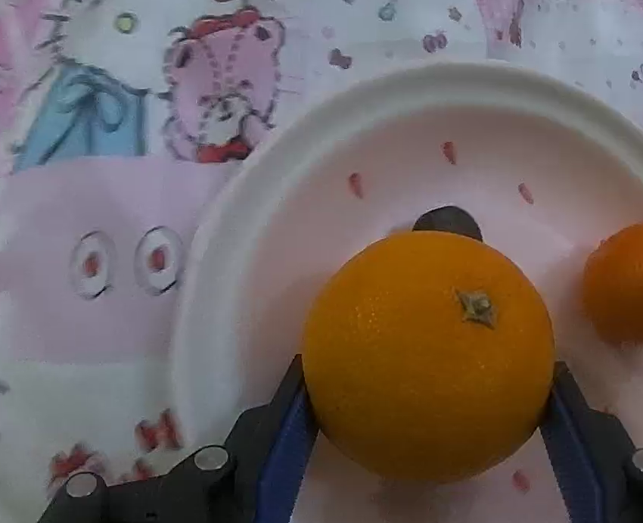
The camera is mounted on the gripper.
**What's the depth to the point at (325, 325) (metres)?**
About 0.098 m

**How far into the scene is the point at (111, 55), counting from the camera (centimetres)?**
About 14.5 cm

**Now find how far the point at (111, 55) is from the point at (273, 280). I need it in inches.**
About 4.0 in

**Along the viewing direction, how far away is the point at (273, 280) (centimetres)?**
About 13.2 cm

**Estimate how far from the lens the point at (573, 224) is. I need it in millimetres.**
About 154 mm

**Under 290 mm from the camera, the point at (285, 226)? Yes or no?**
Yes

